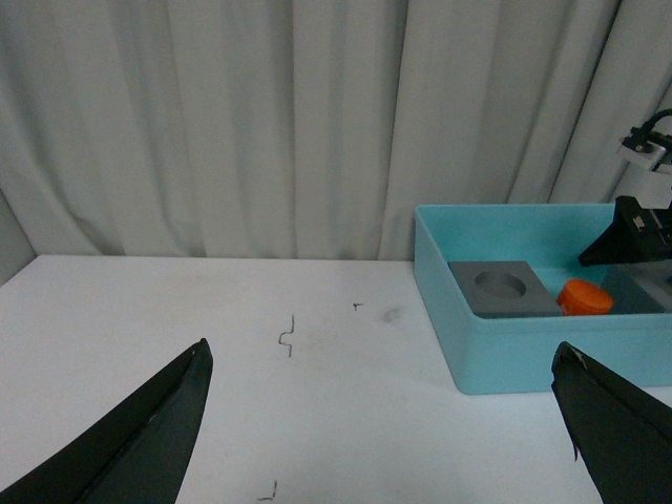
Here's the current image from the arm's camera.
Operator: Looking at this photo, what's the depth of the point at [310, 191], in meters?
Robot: 0.552 meters
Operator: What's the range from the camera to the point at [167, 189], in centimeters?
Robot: 56.0 centimeters
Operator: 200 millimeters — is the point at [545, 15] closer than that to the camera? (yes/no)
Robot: No
